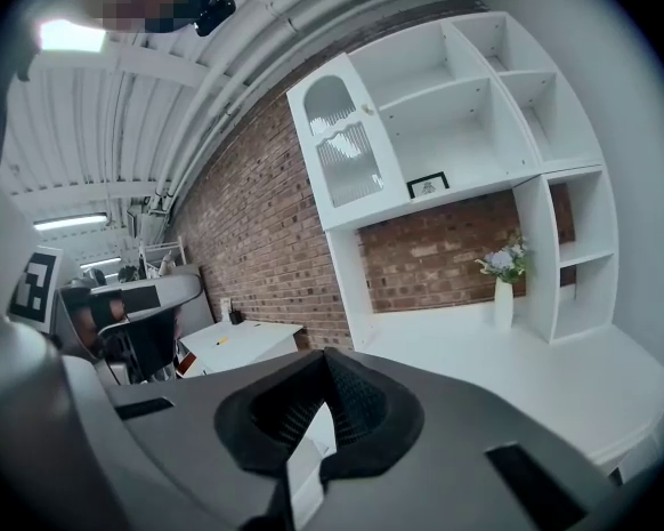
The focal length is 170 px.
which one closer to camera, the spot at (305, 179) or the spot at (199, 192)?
The nearer to the camera, of the spot at (305, 179) and the spot at (199, 192), is the spot at (305, 179).
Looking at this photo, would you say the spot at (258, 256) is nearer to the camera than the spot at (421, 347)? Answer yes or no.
No
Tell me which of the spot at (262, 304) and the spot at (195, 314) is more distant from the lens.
Of the spot at (262, 304) and the spot at (195, 314), the camera is farther from the spot at (195, 314).
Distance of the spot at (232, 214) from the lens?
The estimated depth of the spot at (232, 214) from the camera is 4.5 feet.
